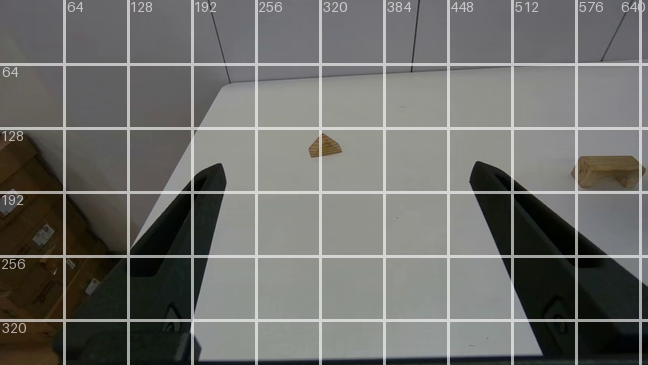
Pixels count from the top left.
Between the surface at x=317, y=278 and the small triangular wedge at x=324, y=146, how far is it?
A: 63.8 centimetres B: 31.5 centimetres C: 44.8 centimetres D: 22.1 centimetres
D: 22.1 centimetres

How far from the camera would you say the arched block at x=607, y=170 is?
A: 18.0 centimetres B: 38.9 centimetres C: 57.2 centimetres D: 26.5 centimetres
B: 38.9 centimetres

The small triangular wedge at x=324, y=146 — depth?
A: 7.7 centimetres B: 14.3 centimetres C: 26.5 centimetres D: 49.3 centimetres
D: 49.3 centimetres

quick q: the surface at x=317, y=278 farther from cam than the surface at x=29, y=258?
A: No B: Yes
A: No

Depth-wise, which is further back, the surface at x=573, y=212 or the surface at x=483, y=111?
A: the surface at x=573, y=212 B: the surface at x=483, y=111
B: the surface at x=483, y=111

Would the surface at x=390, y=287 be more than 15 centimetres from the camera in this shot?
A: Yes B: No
A: Yes

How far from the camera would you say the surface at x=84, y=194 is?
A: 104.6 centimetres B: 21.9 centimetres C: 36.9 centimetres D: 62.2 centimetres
A: 104.6 centimetres

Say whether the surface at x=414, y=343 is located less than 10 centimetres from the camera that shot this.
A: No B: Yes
A: No

